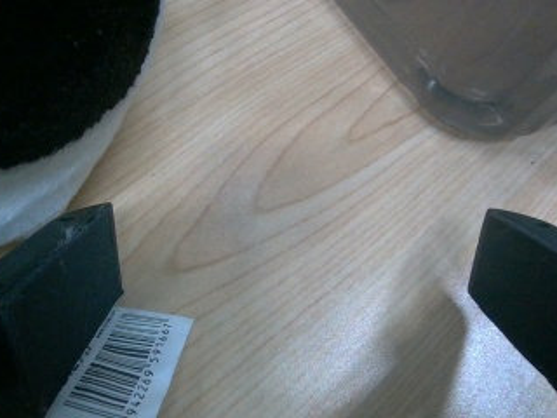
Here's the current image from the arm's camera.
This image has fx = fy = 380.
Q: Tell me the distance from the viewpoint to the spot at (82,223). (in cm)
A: 7.0 centimetres
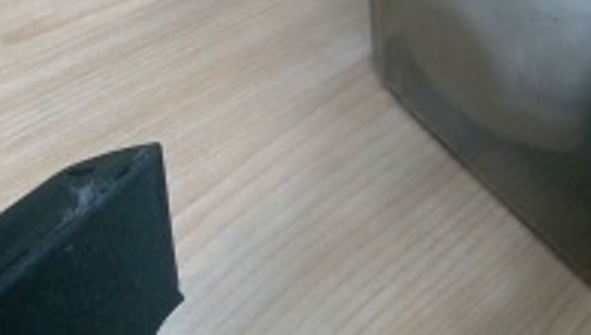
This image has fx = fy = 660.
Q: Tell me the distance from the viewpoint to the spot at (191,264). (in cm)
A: 21.6 centimetres
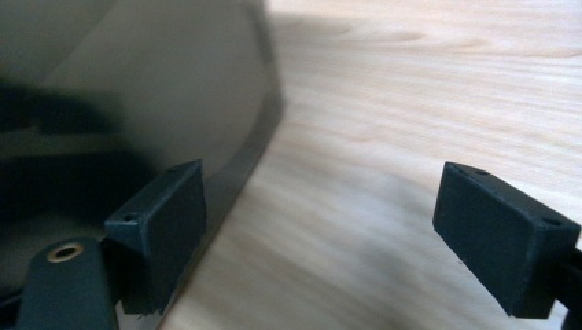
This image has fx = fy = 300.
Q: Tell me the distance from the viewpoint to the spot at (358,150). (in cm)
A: 15.4 centimetres
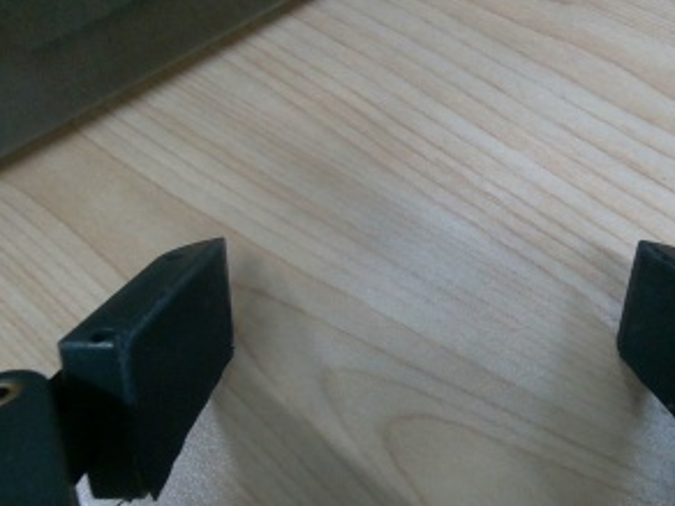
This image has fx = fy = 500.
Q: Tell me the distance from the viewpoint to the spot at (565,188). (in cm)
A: 11.5 centimetres
